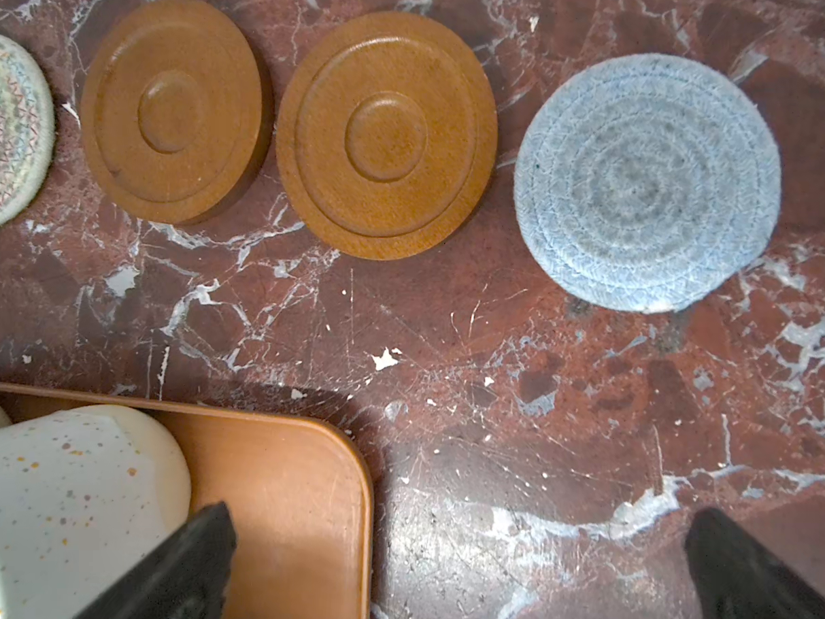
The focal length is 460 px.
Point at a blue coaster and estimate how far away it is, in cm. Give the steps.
Pixel: (648, 182)
Endpoints: (571, 78), (719, 286)
Size in pixels = √((719 - 571)² + (286 - 78)²) = 255 px
Real size ≈ 10.5 cm
Depth = focal length × real size / size in pixels = 460 × 10.5 / 255 = 18.9 cm
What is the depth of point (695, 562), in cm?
9.2
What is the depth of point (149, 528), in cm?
20.6
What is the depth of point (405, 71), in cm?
21.7
